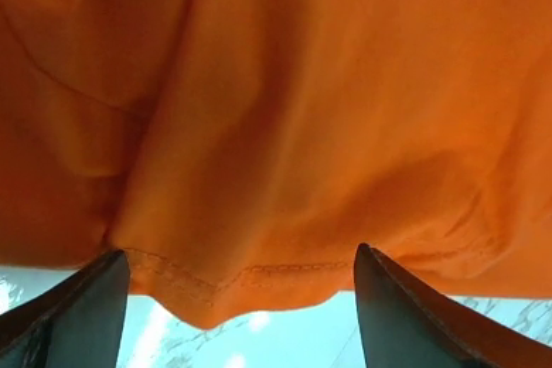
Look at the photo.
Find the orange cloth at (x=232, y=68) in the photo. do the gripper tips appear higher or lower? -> lower
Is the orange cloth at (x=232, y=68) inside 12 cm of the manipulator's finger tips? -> yes
